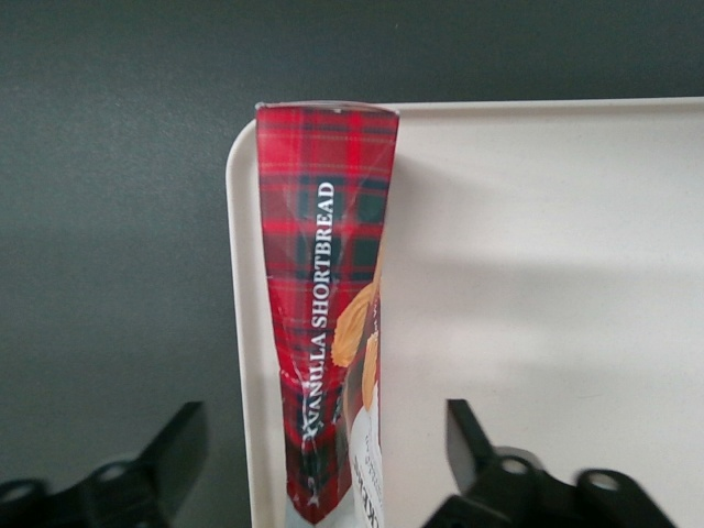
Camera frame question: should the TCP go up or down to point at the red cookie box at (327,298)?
up
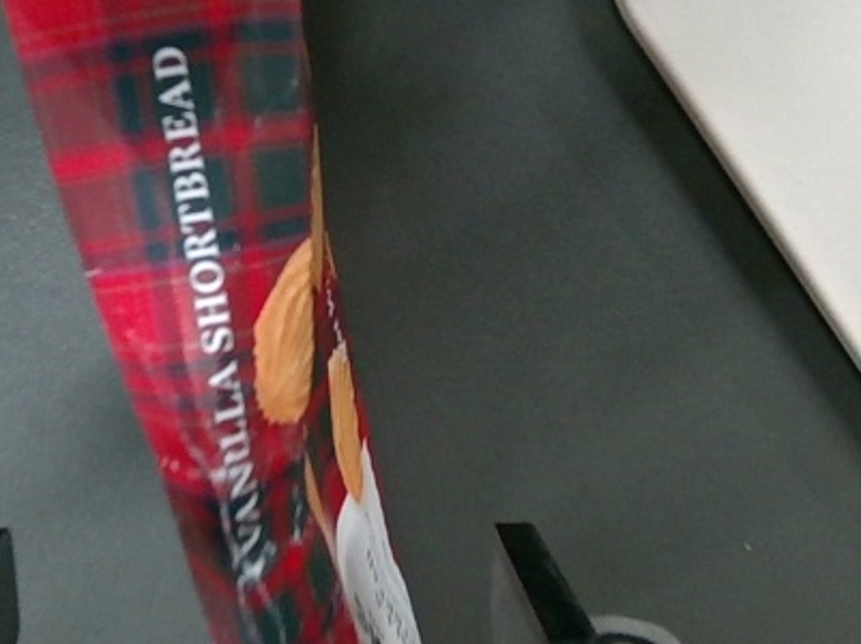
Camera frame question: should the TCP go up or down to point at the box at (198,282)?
up
